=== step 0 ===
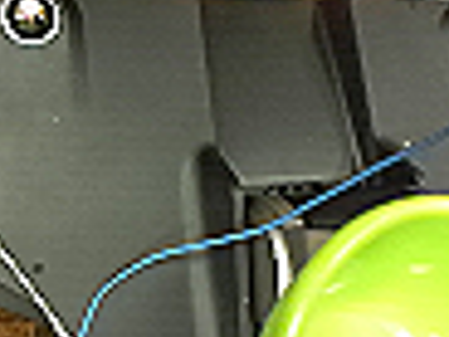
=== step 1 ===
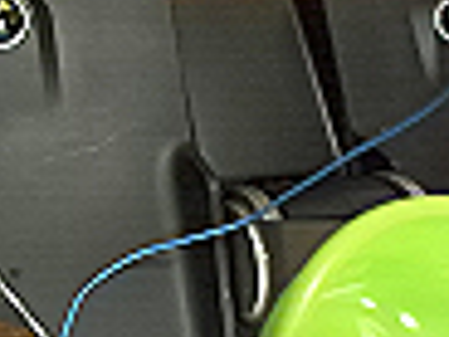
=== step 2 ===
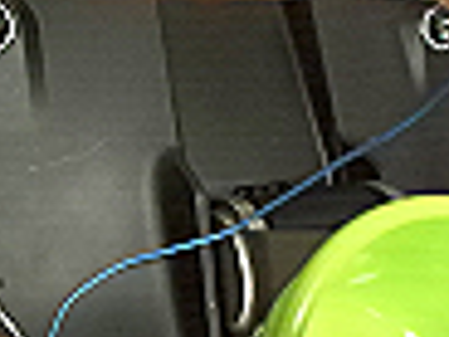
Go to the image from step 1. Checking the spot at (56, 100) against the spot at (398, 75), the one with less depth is the spot at (56, 100).
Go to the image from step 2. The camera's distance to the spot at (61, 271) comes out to 372 mm.
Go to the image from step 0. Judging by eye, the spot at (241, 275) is 407 mm from the camera.
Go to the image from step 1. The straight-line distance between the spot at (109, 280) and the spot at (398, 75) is 426 mm.
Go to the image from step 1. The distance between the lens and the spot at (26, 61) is 404 mm.
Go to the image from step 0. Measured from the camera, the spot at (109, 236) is 385 mm away.
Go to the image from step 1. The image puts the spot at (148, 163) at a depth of 421 mm.
